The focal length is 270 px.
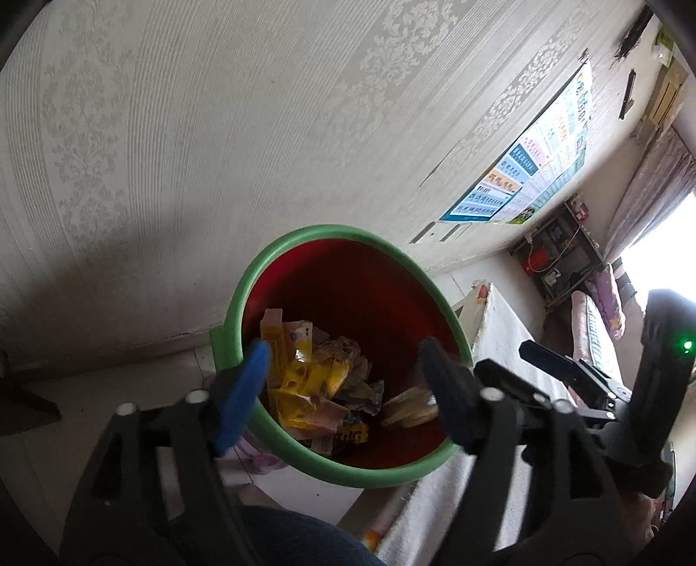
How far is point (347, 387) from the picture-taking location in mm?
337

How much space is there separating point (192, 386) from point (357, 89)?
631mm

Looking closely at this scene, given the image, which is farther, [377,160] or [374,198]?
[374,198]

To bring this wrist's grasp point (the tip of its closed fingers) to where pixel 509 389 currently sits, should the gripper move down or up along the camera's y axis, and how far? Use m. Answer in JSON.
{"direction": "down", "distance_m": 0.028}

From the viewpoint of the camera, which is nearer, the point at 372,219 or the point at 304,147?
the point at 304,147

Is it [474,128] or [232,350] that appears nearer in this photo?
[232,350]

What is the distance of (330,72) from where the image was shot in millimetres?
188

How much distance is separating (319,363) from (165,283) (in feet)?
0.81

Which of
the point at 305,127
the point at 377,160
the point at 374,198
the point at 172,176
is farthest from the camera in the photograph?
the point at 374,198

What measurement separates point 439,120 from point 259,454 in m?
0.64

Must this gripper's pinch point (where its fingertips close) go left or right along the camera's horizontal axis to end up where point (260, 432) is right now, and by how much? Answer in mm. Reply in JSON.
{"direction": "left", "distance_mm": 54}

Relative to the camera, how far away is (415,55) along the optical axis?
0.647 feet

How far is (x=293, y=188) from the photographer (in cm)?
30.7

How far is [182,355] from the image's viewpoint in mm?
520

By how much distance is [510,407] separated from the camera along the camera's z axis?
6.7 centimetres

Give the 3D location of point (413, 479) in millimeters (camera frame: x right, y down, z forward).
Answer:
(49, 150, 149)

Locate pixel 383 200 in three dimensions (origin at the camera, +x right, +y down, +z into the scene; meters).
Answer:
(0.062, -0.123, 0.432)

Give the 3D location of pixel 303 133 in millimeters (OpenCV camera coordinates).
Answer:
(-43, -142, 240)

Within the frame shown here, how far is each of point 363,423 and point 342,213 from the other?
307mm

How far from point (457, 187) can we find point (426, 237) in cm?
19.8

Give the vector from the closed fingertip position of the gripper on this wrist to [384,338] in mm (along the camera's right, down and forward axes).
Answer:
(53, 54, 230)

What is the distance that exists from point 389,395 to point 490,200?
646 mm

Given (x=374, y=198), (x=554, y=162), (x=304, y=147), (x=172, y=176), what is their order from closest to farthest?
(x=172, y=176) < (x=304, y=147) < (x=374, y=198) < (x=554, y=162)

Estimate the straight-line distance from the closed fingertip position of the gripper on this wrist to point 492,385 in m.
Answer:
0.09

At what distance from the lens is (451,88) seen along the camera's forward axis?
0.26 metres

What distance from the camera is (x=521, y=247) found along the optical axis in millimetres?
2047

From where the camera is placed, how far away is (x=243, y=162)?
0.772 feet
